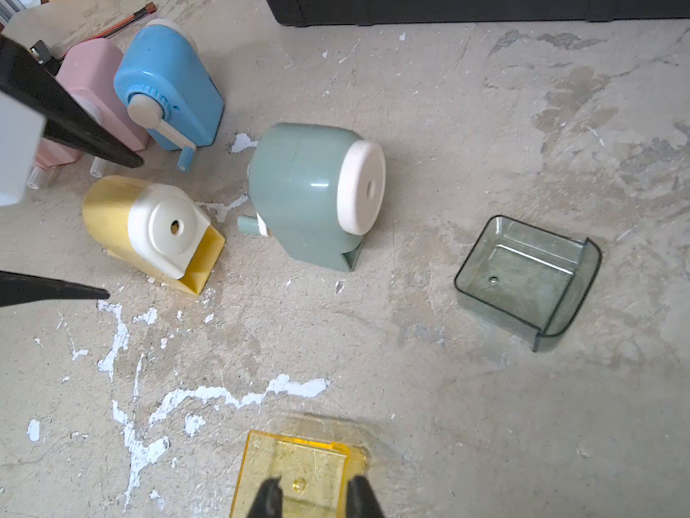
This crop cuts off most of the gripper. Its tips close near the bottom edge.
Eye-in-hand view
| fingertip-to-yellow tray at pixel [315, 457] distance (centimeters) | 14.5 |
